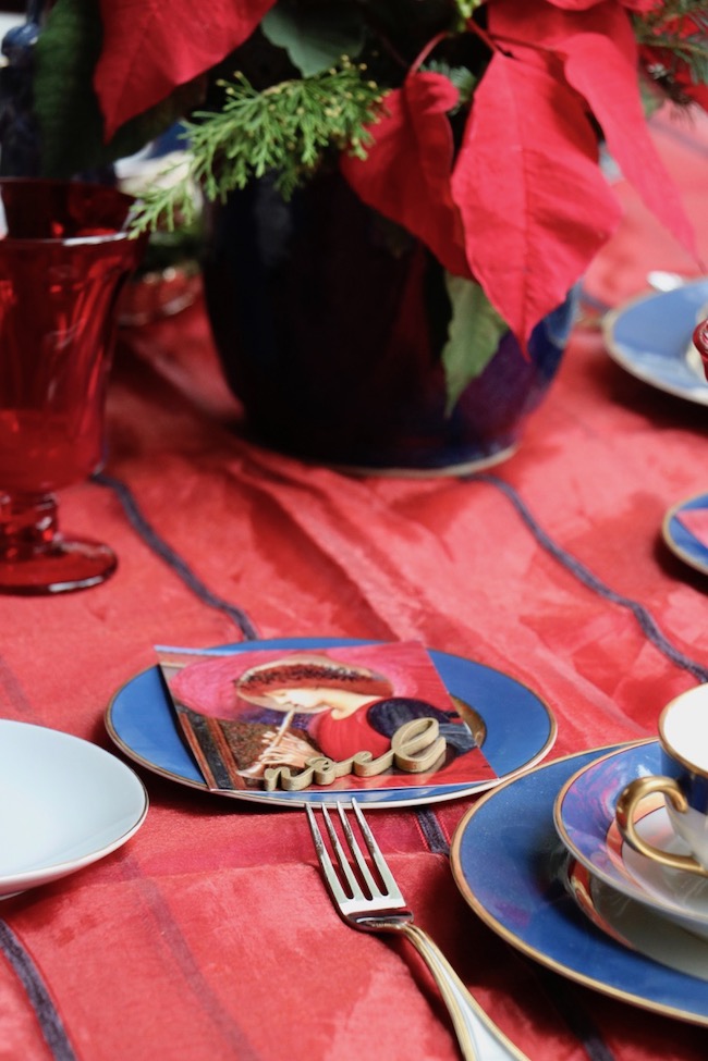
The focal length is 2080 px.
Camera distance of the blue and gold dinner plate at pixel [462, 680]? 1055 millimetres
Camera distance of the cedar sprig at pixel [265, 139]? 1169 millimetres
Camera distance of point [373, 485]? 1346 millimetres
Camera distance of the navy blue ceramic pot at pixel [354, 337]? 1297 millimetres
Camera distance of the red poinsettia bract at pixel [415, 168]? 1161 millimetres
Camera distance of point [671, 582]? 1216 millimetres
